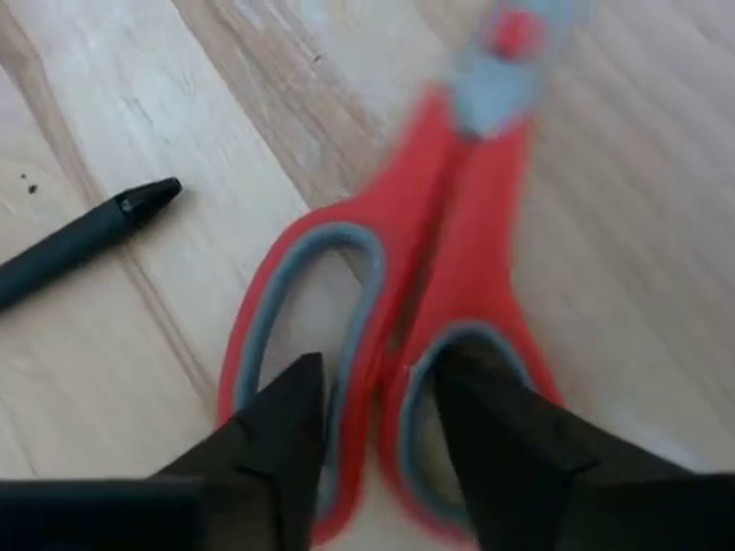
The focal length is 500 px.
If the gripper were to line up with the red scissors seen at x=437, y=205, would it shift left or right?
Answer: right
